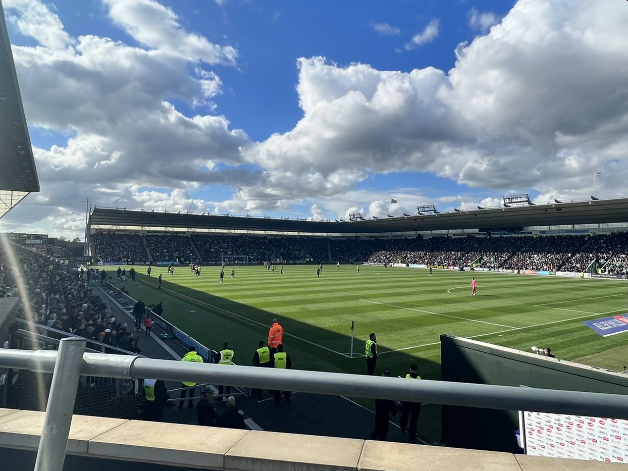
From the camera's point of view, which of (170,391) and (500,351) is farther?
(170,391)

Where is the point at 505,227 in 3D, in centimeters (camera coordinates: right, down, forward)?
(3254, -145, 7065)

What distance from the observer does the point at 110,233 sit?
2993 inches

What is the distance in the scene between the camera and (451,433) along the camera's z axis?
28.6 ft

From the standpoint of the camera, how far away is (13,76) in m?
19.1

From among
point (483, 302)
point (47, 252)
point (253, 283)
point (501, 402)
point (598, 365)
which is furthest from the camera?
point (47, 252)

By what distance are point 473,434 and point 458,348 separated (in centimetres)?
166

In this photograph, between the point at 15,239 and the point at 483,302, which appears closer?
the point at 483,302

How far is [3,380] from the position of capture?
613 centimetres

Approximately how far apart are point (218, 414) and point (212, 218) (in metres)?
71.5

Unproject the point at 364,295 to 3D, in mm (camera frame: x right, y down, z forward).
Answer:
(3820, 4200, 31059)

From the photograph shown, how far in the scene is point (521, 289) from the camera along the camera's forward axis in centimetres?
3484

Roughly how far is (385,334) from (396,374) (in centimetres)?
510

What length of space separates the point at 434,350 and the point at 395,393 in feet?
54.1

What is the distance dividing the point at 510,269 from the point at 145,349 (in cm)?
4921

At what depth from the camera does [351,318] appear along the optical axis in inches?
892

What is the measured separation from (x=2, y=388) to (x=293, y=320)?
16.2 meters

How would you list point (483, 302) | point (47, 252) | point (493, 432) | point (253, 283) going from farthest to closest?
point (47, 252)
point (253, 283)
point (483, 302)
point (493, 432)

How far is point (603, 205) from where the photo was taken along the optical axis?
45236 mm

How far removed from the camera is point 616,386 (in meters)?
6.50

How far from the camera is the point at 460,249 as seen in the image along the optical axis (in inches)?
2763

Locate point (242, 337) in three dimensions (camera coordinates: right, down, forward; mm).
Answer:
(-2896, 4269, 18804)

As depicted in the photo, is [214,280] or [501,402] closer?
[501,402]
